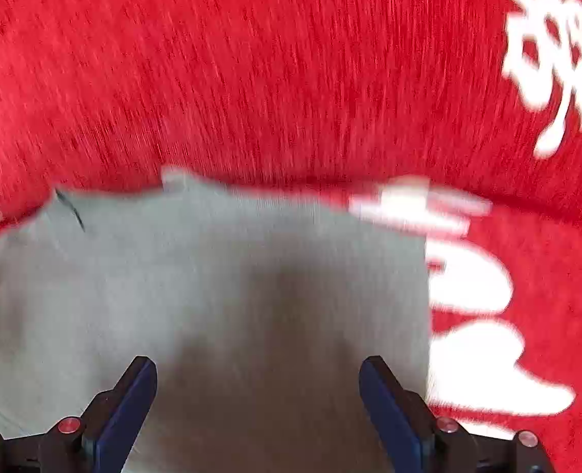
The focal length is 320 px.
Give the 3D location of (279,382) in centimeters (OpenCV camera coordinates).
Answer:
(-0.4, 6.5, 13.0)

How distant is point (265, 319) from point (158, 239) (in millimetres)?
104

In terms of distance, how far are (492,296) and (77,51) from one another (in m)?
0.34

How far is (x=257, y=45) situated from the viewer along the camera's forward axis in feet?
0.56

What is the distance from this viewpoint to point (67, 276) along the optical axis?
182 millimetres

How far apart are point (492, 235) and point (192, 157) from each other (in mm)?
247

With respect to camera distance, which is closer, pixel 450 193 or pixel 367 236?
pixel 367 236

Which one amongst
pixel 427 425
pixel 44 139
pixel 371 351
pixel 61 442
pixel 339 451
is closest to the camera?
pixel 61 442

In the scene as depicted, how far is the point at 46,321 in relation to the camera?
0.496 ft

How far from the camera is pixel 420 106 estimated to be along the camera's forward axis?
0.19 m

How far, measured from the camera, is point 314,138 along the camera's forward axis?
0.21m

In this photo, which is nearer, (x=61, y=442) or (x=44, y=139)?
(x=61, y=442)

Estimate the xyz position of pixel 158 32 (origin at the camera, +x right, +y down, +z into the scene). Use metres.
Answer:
(-0.083, -0.142, 0.165)

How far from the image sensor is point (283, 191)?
249 millimetres

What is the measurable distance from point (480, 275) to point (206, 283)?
0.18 meters

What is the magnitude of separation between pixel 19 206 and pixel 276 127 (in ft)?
0.97

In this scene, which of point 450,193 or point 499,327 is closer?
point 499,327

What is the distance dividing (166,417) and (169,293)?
2.83 inches

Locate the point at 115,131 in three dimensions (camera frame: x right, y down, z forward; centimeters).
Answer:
(-13.3, -8.7, 20.8)

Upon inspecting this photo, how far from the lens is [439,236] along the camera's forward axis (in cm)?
21.4

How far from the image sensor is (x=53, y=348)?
138mm

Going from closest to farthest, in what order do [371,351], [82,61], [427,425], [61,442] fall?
1. [61,442]
2. [427,425]
3. [371,351]
4. [82,61]

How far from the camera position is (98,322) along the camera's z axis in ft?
0.50
